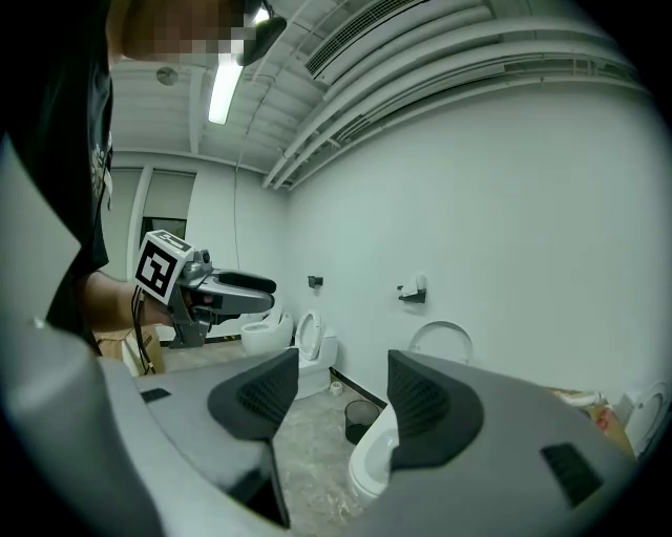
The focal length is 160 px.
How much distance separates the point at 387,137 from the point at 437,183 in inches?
27.84

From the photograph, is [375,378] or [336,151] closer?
[375,378]

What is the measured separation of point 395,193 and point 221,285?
1.30m

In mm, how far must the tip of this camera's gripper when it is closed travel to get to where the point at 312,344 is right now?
1365

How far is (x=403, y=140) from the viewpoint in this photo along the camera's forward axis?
1.05 metres

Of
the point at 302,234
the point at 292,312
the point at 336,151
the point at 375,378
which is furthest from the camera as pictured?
the point at 292,312

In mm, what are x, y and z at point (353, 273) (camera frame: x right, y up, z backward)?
(128, 7, -1468)

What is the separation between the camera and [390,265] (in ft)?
3.90

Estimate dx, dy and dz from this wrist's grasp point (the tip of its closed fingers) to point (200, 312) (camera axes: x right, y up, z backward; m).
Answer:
(-0.186, 0.000, -0.069)

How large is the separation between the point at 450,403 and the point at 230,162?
291.4 centimetres

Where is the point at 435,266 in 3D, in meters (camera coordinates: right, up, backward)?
(0.618, 0.046, -0.938)

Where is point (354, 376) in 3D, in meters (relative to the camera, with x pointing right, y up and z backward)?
(0.149, -1.027, -1.438)

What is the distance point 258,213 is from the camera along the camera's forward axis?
2.34 metres

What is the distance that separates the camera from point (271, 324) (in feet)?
6.29

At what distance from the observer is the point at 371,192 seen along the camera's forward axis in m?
1.31

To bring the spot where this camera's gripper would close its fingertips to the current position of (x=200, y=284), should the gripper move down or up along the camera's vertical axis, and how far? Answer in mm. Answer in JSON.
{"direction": "up", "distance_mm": 40}

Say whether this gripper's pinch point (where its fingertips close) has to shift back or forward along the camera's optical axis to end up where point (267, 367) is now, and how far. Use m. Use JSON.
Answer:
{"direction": "back", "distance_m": 0.045}

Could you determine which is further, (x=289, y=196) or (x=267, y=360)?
(x=289, y=196)

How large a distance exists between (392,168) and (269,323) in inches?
87.12

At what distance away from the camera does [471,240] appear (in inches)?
30.15

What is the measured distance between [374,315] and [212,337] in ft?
7.89

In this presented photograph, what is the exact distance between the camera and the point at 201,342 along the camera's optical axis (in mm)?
179

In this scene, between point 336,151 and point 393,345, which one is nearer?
point 393,345

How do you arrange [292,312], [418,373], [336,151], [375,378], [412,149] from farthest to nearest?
[292,312]
[336,151]
[375,378]
[412,149]
[418,373]

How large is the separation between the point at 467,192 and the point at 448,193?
0.12m

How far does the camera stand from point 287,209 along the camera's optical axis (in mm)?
2613

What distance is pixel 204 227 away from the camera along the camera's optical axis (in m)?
1.83
